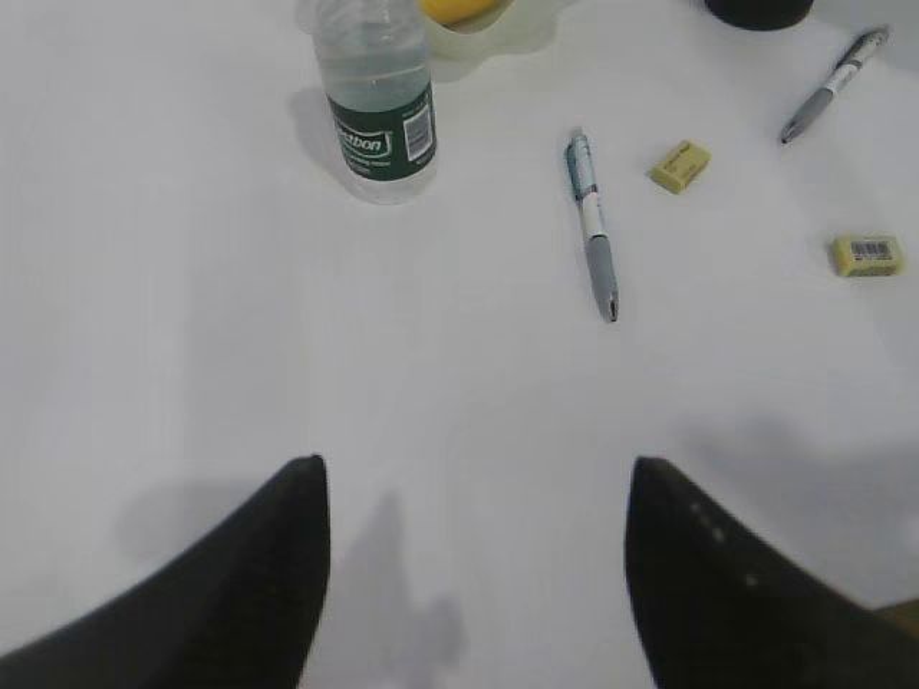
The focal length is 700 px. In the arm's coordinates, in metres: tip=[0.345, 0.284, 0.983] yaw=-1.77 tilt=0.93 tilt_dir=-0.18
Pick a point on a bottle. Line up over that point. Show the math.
Bottle: at (371, 43)
Going straight down, the gripper lands at: (475, 660)
Gap right in the picture ≈ -0.050 m
Gap up in the picture ≈ 0.261 m
Picture right, in the arm's axes = (cos(yaw), sin(yaw)) = (cos(-1.77), sin(-1.77)) = (-0.198, -0.980)
Picture up, in the arm's axes = (-sin(yaw), cos(yaw)) = (0.980, -0.198)
Move = gap right × picture right + gap up × picture up = -0.050 × (-0.198, -0.980) + 0.261 × (0.980, -0.198) = (0.266, -0.003) m
New position = tip + move = (0.345, 0.284) + (0.266, -0.003) = (0.611, 0.281) m
Distance to move = √(0.266² + (-0.003)²) = 0.266 m
Lined up before the move (within 0.02 m)? 0.266 ≥ 0.02, so no
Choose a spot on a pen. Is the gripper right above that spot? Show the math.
Pen: at (579, 150)
Going straight down, the gripper lands at: (475, 660)
Gap right in the picture ≈ 0.067 m
Gap up in the picture ≈ 0.287 m
Picture right, in the arm's axes = (cos(yaw), sin(yaw)) = (cos(-1.77), sin(-1.77)) = (-0.198, -0.980)
Picture up, in the arm's axes = (-sin(yaw), cos(yaw)) = (0.980, -0.198)
Move = gap right × picture right + gap up × picture up = 0.067 × (-0.198, -0.980) + 0.287 × (0.980, -0.198) = (0.268, -0.122) m
New position = tip + move = (0.345, 0.284) + (0.268, -0.122) = (0.613, 0.162) m
Distance to move = √(0.268² + (-0.122)²) = 0.294 m
Lined up (within 0.02 m)? 0.294 ≥ 0.02, so no
